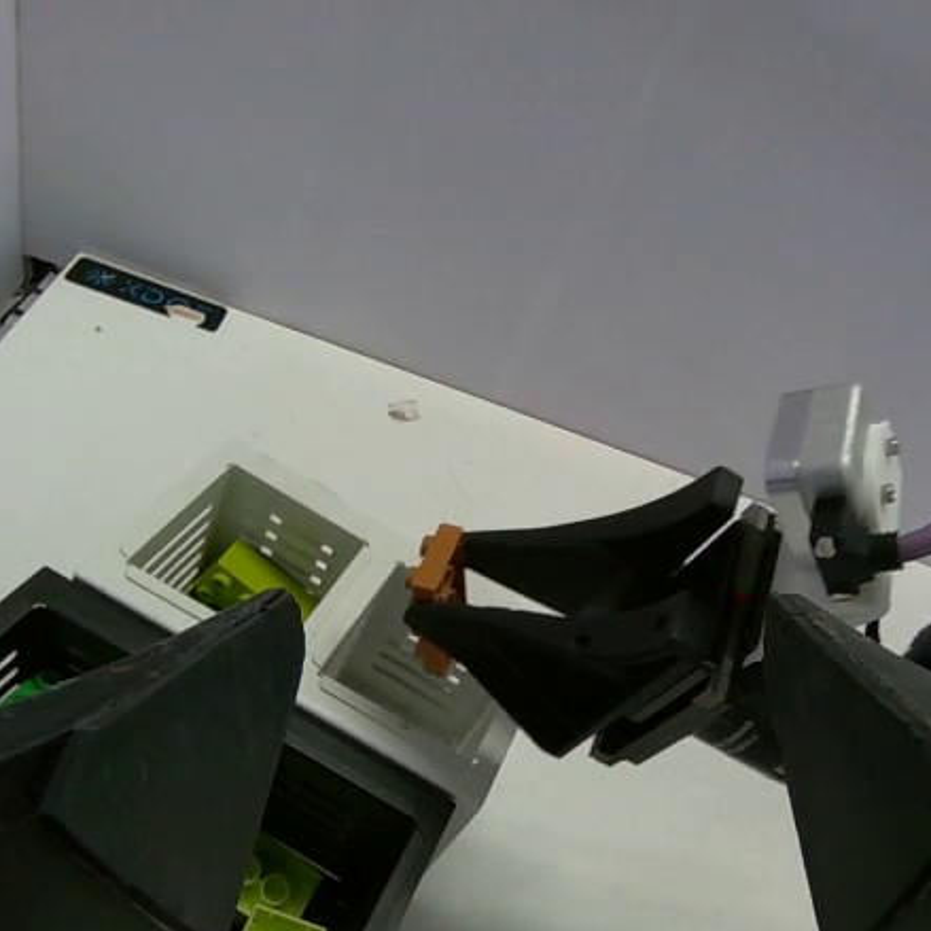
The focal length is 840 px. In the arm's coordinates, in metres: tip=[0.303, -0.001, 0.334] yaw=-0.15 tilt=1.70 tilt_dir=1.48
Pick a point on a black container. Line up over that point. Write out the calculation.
Black container: at (346, 806)
Where the gripper would land: below the picture
Gap right in the picture: about 0.010 m
Gap up in the picture: about 0.066 m
Picture right, in the arm's axes = (cos(yaw), sin(yaw)) = (cos(-0.15), sin(-0.15)) = (0.989, -0.149)
Picture up, in the arm's axes = (-sin(yaw), cos(yaw)) = (0.149, 0.989)
Move = gap right * picture right + gap up * picture up = 0.010 * (0.989, -0.149) + 0.066 * (0.149, 0.989) = (0.020, 0.064) m
Goal = tip + move = (0.303, -0.001) + (0.020, 0.064) = (0.323, 0.063) m
Length of the move = sqrt(0.020^2 + 0.064^2) = 0.067 m
Lined up before moving (within 0.02 m)? 0.067 >= 0.02, so no
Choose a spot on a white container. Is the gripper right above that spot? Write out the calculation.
White container: at (166, 552)
Where the gripper would land: below the picture
Gap right in the picture: about -0.093 m
Gap up in the picture: about 0.163 m
Picture right, in the arm's axes = (cos(yaw), sin(yaw)) = (cos(-0.15), sin(-0.15)) = (0.989, -0.149)
Picture up, in the arm's axes = (-sin(yaw), cos(yaw)) = (0.149, 0.989)
Move = gap right * picture right + gap up * picture up = -0.093 * (0.989, -0.149) + 0.163 * (0.149, 0.989) = (-0.068, 0.175) m
Goal = tip + move = (0.303, -0.001) + (-0.068, 0.175) = (0.235, 0.174) m
Length of the move = sqrt((-0.068)^2 + 0.175^2) = 0.188 m
Lined up (within 0.02 m)? 0.188 >= 0.02, so no
